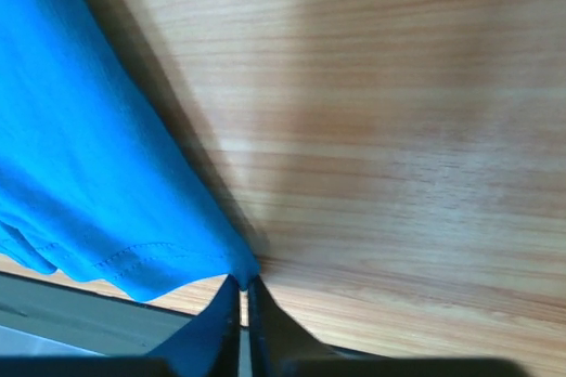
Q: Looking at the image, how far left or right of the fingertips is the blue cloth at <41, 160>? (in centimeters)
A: 5.5 centimeters to the left, roughly.
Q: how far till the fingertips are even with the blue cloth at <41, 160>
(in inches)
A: 0.2 inches forward.
